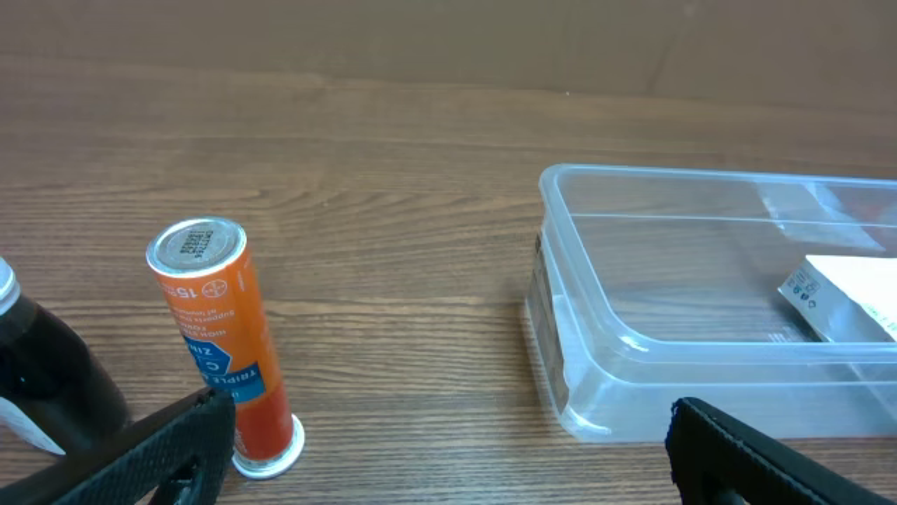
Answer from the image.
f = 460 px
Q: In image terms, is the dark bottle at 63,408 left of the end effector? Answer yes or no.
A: yes
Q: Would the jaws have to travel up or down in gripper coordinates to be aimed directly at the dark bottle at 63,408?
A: down
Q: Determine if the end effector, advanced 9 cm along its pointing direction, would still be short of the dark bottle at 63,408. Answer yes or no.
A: no
